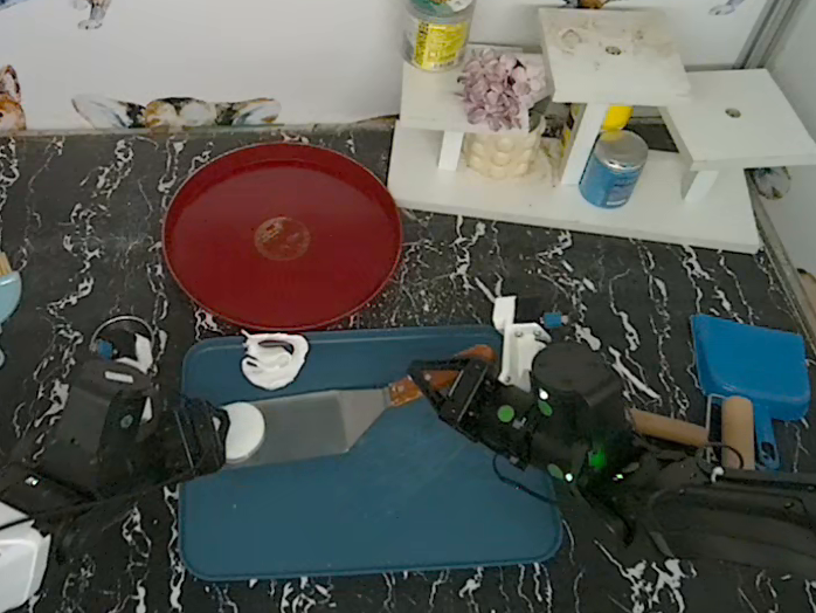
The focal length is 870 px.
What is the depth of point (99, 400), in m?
0.663
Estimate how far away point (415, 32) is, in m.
1.056
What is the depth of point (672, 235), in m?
1.118
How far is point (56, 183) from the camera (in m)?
1.190
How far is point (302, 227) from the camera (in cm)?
112.1
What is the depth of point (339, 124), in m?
1.269
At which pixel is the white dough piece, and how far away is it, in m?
(271, 360), 0.986 m
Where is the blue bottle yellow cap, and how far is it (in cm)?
(613, 169), 107.8 cm
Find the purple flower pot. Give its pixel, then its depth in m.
(505, 95), 0.967 m
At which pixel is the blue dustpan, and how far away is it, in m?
(732, 359), 1.003 m
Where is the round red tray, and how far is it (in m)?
(282, 235), 1.119 m
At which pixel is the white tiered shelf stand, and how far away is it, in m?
(607, 128), 1.087 m
